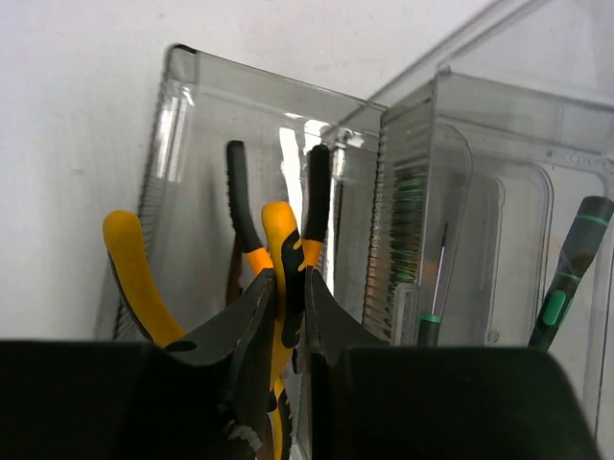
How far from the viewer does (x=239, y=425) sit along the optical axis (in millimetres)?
67

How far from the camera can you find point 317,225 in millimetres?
226

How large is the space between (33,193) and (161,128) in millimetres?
95

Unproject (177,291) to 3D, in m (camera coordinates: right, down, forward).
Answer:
(-0.095, 0.041, 0.274)

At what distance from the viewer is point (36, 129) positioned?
0.249 m

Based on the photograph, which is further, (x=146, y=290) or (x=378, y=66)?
(x=378, y=66)

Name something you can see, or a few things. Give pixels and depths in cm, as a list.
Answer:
- green-marked screwdriver [569, 274]: 20.8 cm

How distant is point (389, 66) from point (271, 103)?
10.6 centimetres

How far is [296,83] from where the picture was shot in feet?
0.953

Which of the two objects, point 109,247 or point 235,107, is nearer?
point 109,247

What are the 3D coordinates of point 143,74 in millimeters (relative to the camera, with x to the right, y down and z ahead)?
(-116, -114, 264)

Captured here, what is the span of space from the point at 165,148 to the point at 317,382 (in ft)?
0.849

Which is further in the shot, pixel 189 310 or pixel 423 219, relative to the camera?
pixel 189 310

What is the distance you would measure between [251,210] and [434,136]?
0.165m

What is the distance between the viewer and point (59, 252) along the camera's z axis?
10.02 inches

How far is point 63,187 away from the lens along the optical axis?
25.4 cm

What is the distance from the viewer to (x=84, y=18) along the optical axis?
0.254 metres

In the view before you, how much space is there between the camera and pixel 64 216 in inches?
10.02
